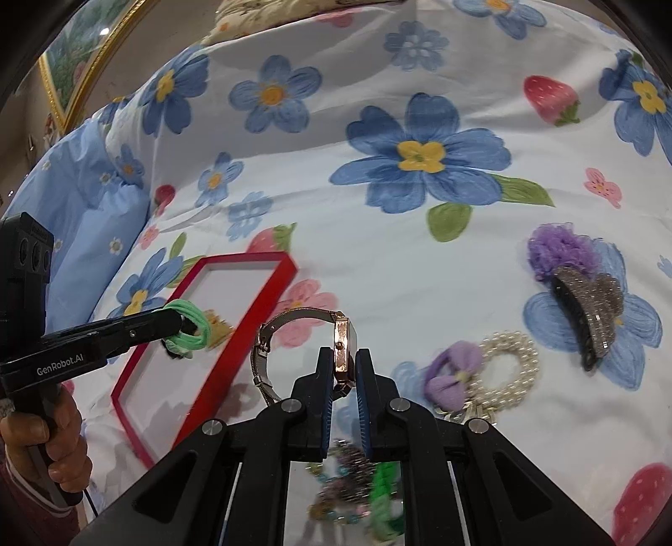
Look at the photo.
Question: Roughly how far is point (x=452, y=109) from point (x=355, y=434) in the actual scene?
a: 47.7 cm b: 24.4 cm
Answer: a

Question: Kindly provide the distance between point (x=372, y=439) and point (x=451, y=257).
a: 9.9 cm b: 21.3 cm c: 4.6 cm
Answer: b

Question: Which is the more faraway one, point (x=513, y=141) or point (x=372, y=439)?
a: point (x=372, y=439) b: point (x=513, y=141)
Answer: b

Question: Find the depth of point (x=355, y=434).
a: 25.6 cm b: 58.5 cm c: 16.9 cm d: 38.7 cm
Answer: c

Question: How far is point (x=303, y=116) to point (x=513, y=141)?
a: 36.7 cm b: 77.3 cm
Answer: a

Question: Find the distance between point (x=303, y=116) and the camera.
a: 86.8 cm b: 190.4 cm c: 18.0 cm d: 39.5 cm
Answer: d

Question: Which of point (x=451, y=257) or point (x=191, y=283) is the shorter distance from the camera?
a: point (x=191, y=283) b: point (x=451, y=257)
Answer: b

